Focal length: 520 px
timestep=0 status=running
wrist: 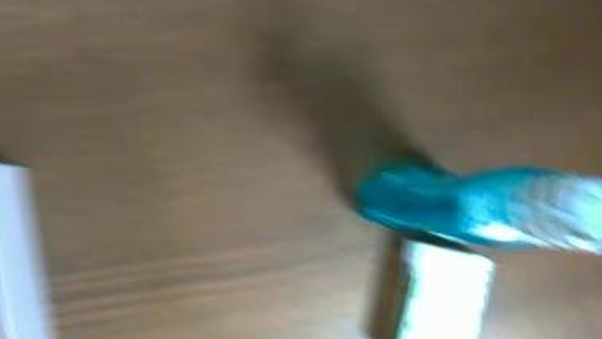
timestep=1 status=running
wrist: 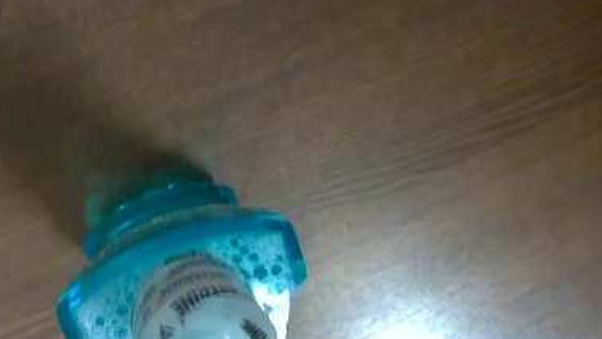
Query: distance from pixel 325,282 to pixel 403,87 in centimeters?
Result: Around 12.1 cm, point to point.
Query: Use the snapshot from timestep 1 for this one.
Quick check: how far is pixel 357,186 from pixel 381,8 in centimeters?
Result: Somewhere around 10.0 cm.
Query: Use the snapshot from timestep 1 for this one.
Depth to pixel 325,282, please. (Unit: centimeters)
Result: Pixel 325,282 sits about 30.0 cm away.
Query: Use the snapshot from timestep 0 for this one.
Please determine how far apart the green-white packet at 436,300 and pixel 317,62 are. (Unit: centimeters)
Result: I get 18.6 cm.
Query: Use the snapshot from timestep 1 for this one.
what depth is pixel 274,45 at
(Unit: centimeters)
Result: Approximately 28.2 cm.
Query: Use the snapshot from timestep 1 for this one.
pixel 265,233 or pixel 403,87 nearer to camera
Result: Pixel 265,233 is closer.
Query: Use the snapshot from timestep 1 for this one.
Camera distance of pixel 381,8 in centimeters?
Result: Around 30.0 cm.
